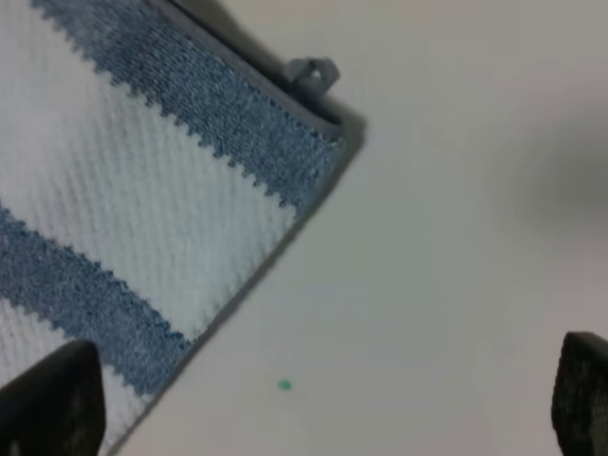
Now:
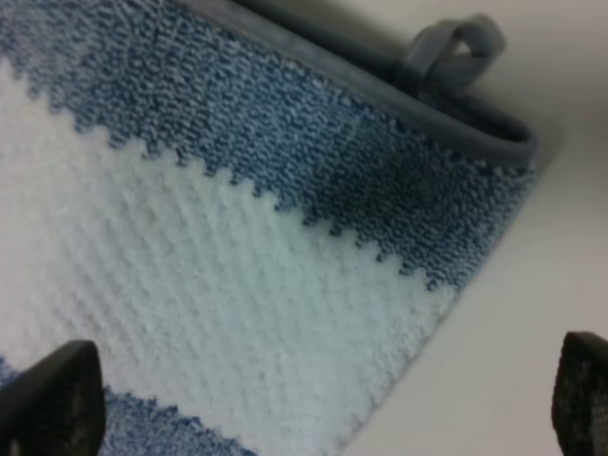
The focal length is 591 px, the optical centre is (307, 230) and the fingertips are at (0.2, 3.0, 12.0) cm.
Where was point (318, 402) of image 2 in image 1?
[206, 276]
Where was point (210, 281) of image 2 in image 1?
[151, 184]
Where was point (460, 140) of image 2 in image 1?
[302, 115]
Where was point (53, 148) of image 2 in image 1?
[79, 80]
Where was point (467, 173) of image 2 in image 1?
[304, 134]
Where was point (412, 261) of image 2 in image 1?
[273, 188]
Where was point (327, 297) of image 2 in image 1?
[221, 206]
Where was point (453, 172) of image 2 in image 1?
[297, 133]
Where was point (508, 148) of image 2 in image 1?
[327, 124]
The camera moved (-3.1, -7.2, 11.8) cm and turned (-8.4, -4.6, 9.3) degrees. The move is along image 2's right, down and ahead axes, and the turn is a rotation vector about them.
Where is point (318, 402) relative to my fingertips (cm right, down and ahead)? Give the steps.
Same point in image 1: (206, 276)
Lens distortion: small
Corrected for the turn = (206, 276) rotated by (8.4, 4.6, -9.3) degrees = (256, 201)
Parallax in y = 201 - 402 = -201 px
Pixels from centre = 201 - 230 = -29 px
Depth = (focal length * move down - pixels from centre * move ahead) / parallax = (591 * (-7.2) - (-29) * 11.8) / (-201) = (-4255.2 - (-342.2)) / (-201) = -3913 / (-201) = 19.5 cm
Right of the camera = (x - centre x) * depth / focal length = (318 - 307) * 19.5 / 591 = 0.4 cm
Down from the camera = (y - centre y) * depth / focal length = (402 - 230) * 19.5 / 591 = 5.7 cm
From the fingertips = (right, down, depth) - fingertips = (0.4, 5.7, 19.5) - (0.2, 3.0, 12.0) = (0.2, 2.7, 7.5) cm
Would the fingertips close on that exact spot? no
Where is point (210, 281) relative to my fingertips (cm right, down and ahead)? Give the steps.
Same point in image 1: (151, 184)
Lens distortion: small
Corrected for the turn = (151, 184) rotated by (8.4, 4.6, -9.3) degrees = (186, 120)
Parallax in y = 120 - 281 = -161 px
Pixels from centre = 120 - 230 = -110 px
Depth = (focal length * move down - pixels from centre * move ahead) / parallax = (591 * (-7.2) - (-110) * 11.8) / (-161) = (-4255.2 - (-1298)) / (-161) = -2957.2 / (-161) = 18.4 cm
Right of the camera = (x - centre x) * depth / focal length = (210 - 307) * 18.4 / 591 = -3.0 cm
Down from the camera = (y - centre y) * depth / focal length = (281 - 230) * 18.4 / 591 = 1.6 cm
From the fingertips = (right, down, depth) - fingertips = (-3.0, 1.6, 18.4) - (0.2, 3.0, 12.0) = (-3.2, -1.4, 6.4) cm
Would the fingertips close on that exact spot? no
